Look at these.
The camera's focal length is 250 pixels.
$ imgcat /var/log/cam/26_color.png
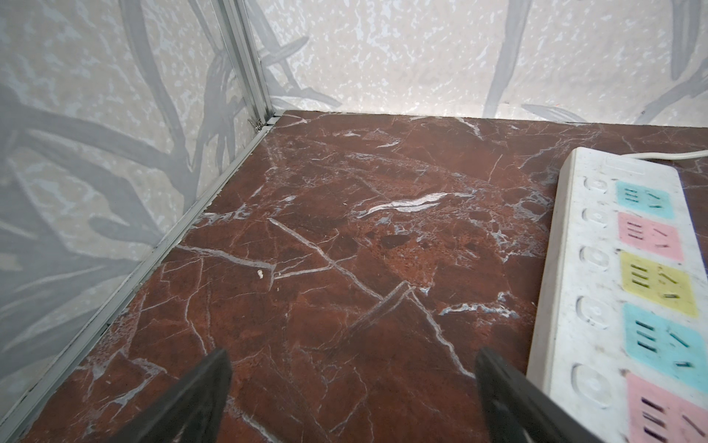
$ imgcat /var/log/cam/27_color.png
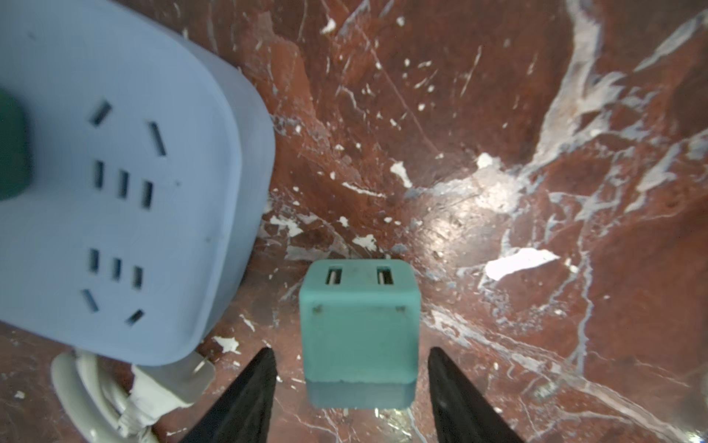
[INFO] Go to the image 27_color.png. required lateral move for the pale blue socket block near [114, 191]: Left
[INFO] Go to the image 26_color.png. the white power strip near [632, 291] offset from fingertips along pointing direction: 0.056 metres
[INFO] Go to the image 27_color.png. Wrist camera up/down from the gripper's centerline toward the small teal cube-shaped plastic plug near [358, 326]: Up
